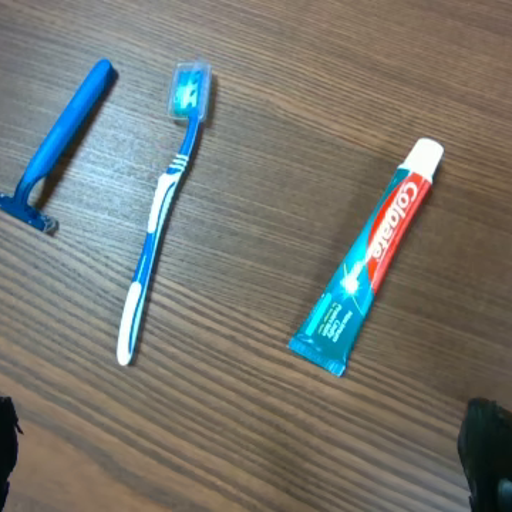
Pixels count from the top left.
If the blue razor located at x=10, y=204 rolls and bumps the toothpaste tube located at x=323, y=339, does the toothpaste tube located at x=323, y=339 get pushed right or left as the camera sees it? Answer: right
If I slice the image with a vertical cut through the gripper, which piece, left or right, would not contain the toothpaste tube located at x=323, y=339? Answer: left
Suppose the blue razor located at x=10, y=204 is pushed on its right side, camera view. Does it slide toward the toothbrush located at x=188, y=98? Answer: no
